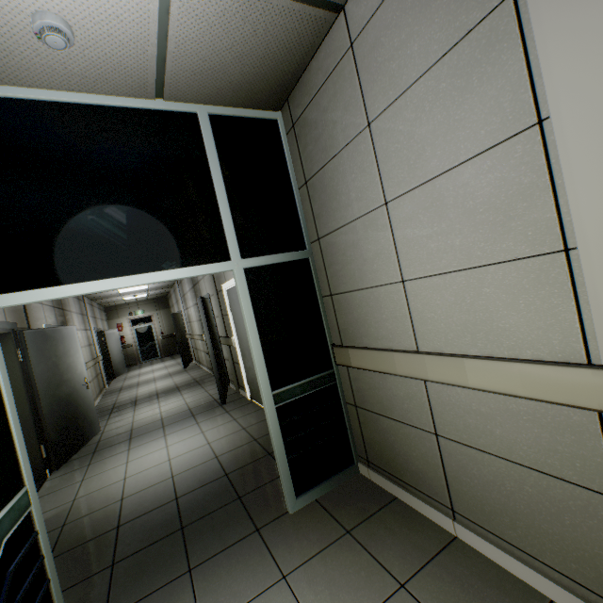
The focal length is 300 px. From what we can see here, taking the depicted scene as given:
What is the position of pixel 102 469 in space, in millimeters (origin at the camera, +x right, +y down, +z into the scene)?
(-2646, 2233, 4004)

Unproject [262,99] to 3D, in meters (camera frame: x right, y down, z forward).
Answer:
(-0.32, -1.64, 2.44)

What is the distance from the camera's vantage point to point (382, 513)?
7.20 feet

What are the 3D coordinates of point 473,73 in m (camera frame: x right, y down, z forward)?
(0.73, -0.97, 1.28)

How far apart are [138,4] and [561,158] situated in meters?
2.06

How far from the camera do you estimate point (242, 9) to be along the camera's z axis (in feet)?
5.49

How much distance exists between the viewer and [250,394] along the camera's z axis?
5566mm

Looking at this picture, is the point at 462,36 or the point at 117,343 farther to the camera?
the point at 117,343

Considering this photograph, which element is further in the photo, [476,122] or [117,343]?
[117,343]

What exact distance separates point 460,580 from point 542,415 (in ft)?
3.46

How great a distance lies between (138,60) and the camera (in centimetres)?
184

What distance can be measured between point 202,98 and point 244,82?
347 mm

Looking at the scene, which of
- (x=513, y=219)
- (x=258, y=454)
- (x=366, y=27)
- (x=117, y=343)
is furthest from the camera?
(x=117, y=343)

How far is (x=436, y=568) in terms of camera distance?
5.59ft

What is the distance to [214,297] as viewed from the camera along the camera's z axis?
6.38m

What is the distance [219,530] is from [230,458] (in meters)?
1.15

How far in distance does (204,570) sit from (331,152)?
3038mm

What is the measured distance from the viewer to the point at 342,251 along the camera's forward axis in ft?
7.59

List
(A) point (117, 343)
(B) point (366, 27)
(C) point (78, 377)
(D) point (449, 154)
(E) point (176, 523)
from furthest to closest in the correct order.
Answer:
(A) point (117, 343)
(C) point (78, 377)
(E) point (176, 523)
(B) point (366, 27)
(D) point (449, 154)

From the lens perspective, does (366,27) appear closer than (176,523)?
Yes

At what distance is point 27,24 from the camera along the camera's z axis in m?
1.50

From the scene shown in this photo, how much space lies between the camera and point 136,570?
2178 mm

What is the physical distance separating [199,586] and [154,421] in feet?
13.8
